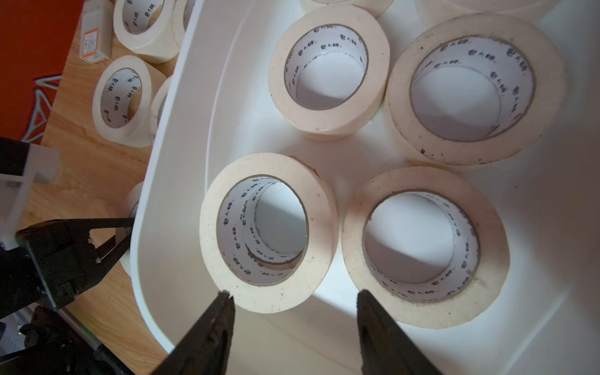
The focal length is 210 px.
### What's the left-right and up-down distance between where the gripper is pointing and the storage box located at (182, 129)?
11.0 centimetres to the left, 4.0 centimetres up

